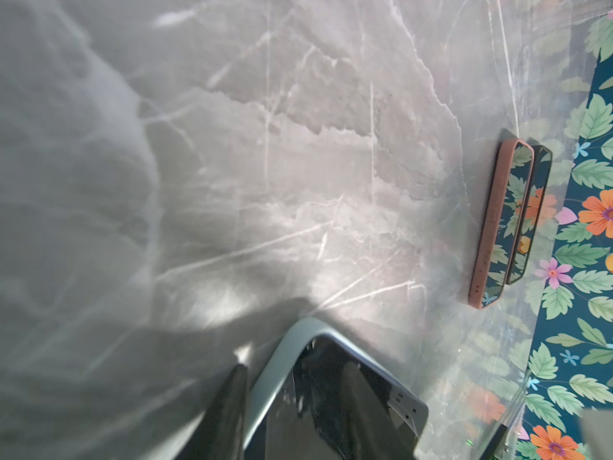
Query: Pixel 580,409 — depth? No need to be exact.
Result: 0.58 m
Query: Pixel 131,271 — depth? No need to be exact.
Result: 0.07 m
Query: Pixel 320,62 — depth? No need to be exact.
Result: 0.10 m
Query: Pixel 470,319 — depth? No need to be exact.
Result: 0.27 m
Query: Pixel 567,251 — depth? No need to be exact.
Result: 0.58 m
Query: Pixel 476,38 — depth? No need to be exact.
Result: 0.17 m
